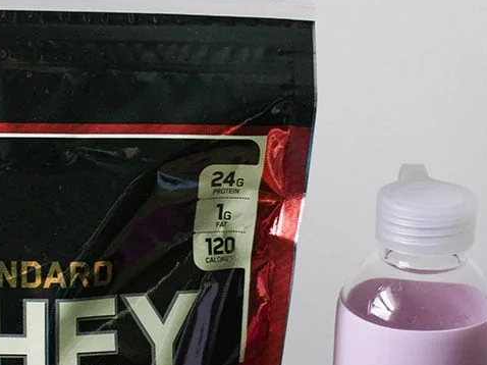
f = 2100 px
<question>gripper aperture needed for the bottle cap at (425, 214)? I need it in centimetres.</question>
<answer>4.3 centimeters</answer>
<question>depth from camera for the bottle cap at (425, 214)
I need it in centimetres.</question>
<answer>89.5 centimeters</answer>
<question>What's the camera's distance to the clear plastic bottle at (413, 353)? I need it in centimetres.</question>
<answer>90.9 centimeters</answer>
<question>How much is the distance from the bottle cap at (425, 214) to the clear plastic bottle at (413, 353)? I need it in centimetres.</question>
<answer>6.0 centimeters</answer>
<question>What's the z-distance of the black protein powder pouch at (31, 267) from the camera? I need it in centimetres.</question>
<answer>88.7 centimeters</answer>
